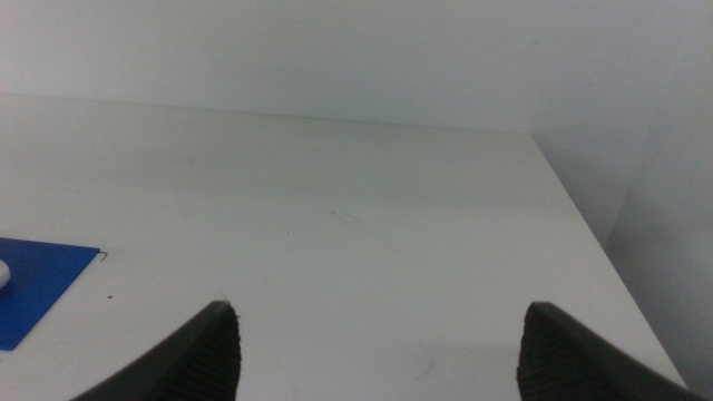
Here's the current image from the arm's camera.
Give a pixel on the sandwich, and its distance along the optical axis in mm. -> Sandwich not visible.
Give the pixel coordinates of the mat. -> (33, 283)
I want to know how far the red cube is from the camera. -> Red cube not found.
